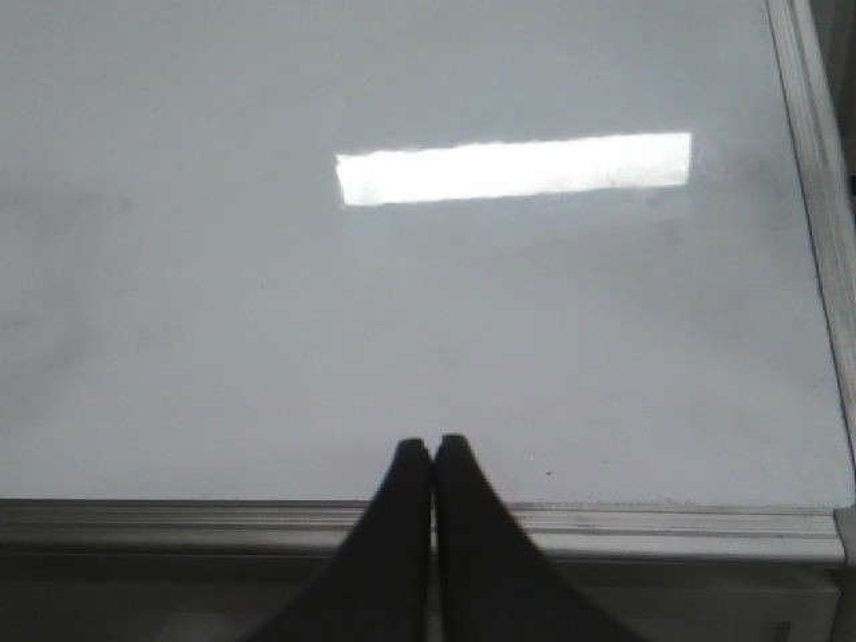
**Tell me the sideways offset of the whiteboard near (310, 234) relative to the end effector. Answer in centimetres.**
Roughly 5.4 cm left for the whiteboard near (310, 234).

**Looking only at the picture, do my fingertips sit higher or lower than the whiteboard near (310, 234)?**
In the picture, the fingertips appear lower than the whiteboard near (310, 234).

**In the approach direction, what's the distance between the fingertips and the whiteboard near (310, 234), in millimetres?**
That'd be 196 mm.

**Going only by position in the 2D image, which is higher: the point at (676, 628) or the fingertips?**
In the 2D image, the fingertips appear higher than the point at (676, 628).

